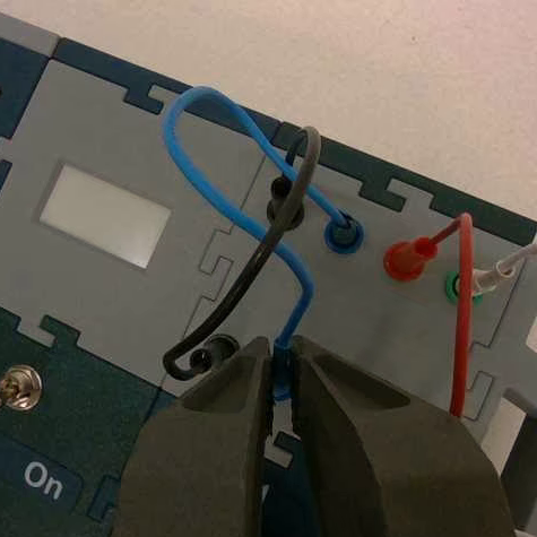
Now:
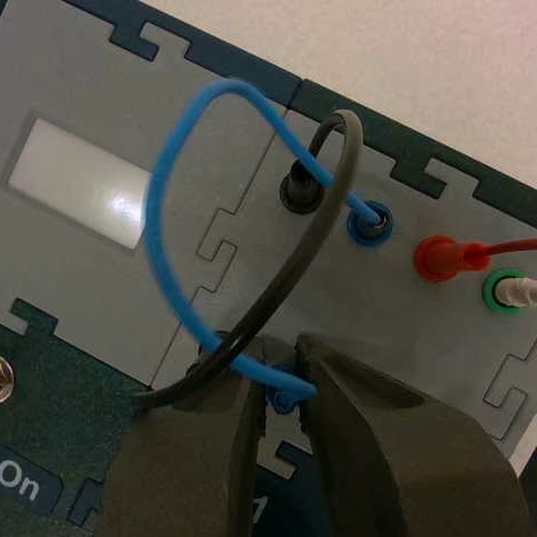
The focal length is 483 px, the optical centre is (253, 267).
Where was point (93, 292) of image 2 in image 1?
[111, 306]
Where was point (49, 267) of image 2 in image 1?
[73, 287]
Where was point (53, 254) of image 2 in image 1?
[77, 276]
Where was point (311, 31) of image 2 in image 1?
[295, 91]
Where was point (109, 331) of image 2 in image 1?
[124, 340]
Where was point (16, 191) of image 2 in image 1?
[46, 224]
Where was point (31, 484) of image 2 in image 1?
[55, 483]
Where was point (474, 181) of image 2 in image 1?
[429, 196]
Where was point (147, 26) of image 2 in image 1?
[154, 88]
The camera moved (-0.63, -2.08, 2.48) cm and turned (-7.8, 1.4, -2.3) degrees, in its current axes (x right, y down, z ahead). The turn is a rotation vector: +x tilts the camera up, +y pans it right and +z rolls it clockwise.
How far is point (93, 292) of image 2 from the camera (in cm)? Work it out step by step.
In image 1: (111, 306)
Lens distortion: small
Without the rotation = (111, 306) rotated by (7.8, -1.4, 2.3) degrees = (98, 234)
Shift in y = 234 - 292 = -58 px
Pixels from centre = 234 - 267 = -33 px
Depth = (focal length * move down - pixels from centre * move ahead) / shift = (483 * (-2.08) - (-33) * 2.48) / (-58) = (-1004.64 - (-81.84)) / (-58) = -922.8 / (-58) = 15.9 cm
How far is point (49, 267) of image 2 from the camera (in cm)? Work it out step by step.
In image 1: (73, 287)
Lens distortion: small
Without the rotation = (73, 287) rotated by (7.8, -1.4, 2.3) degrees = (59, 213)
Shift in y = 213 - 267 = -54 px
Pixels from centre = 213 - 267 = -54 px
Depth = (focal length * move down - pixels from centre * move ahead) / shift = (483 * (-2.08) - (-54) * 2.48) / (-54) = (-1004.64 - (-133.92)) / (-54) = -870.72 / (-54) = 16.1 cm
